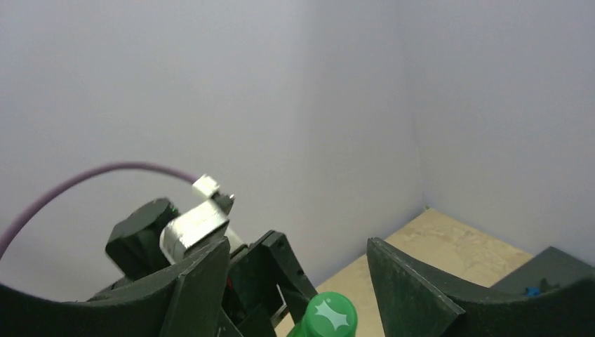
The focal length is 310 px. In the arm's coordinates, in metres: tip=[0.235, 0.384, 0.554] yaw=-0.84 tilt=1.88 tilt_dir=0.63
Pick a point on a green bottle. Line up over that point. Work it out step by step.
Green bottle: at (329, 321)
Going straight down, the gripper lands at: (327, 324)
Offset right in the picture ~ 0.001 m
Offset up in the picture ~ 0.003 m
Picture right, in the arm's axes = (cos(yaw), sin(yaw)) = (cos(-0.84), sin(-0.84)) = (0.667, -0.745)
Picture up, in the arm's axes = (-sin(yaw), cos(yaw)) = (0.745, 0.667)
Move = offset right * picture right + offset up * picture up = 0.001 * (0.667, -0.745) + 0.003 * (0.745, 0.667) = (0.003, 0.001) m
Target = tip + move = (0.235, 0.384) + (0.003, 0.001) = (0.238, 0.385) m
Length of the move = sqrt(0.003**2 + 0.001**2) = 0.003 m
Lined up before the move (within 0.02 m)? 0.003 < 0.02, so yes
